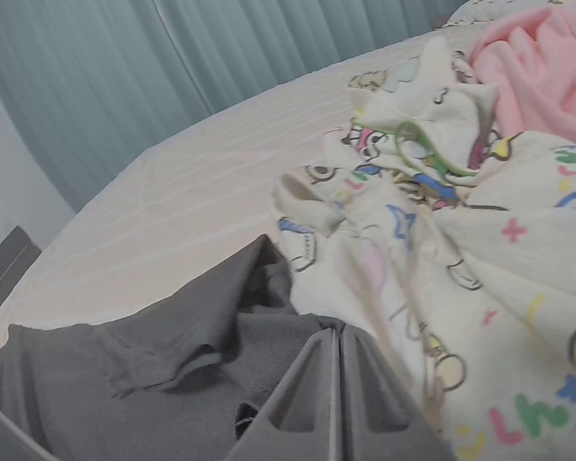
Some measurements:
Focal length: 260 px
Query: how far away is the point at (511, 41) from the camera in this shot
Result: It's 3.3 in away.
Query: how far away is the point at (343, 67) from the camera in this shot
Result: It's 29.2 in away.
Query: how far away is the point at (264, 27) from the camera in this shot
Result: It's 42.4 in away.
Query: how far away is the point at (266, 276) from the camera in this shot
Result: It's 6.3 in away.
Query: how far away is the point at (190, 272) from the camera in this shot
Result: It's 9.1 in away.
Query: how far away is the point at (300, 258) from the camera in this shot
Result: It's 4.6 in away.
